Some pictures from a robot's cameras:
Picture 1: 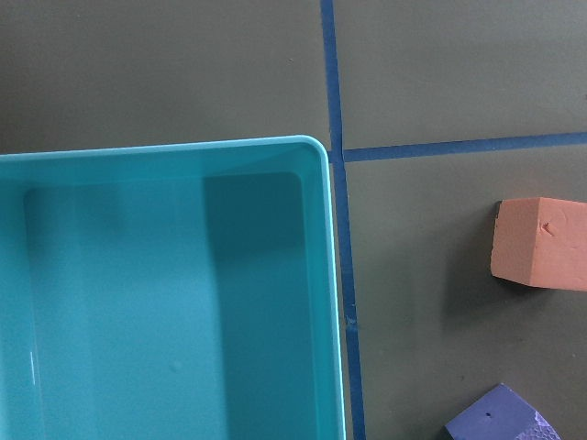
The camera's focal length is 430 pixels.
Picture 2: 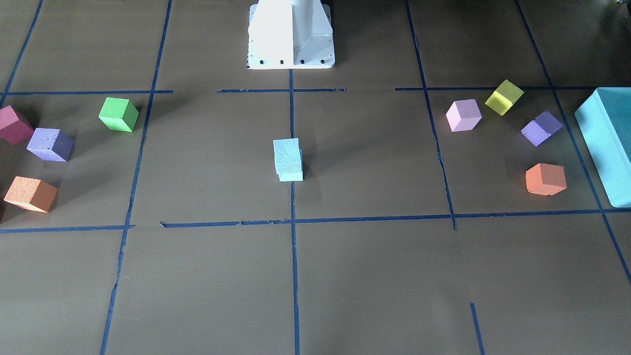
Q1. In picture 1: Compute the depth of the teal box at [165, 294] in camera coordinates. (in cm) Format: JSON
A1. {"value_cm": 34.3}

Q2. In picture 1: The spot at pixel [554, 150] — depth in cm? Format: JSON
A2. {"value_cm": 34.8}

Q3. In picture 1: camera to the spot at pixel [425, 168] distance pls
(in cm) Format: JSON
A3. {"value_cm": 34.6}

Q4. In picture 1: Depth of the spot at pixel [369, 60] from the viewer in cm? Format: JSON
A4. {"value_cm": 34.3}

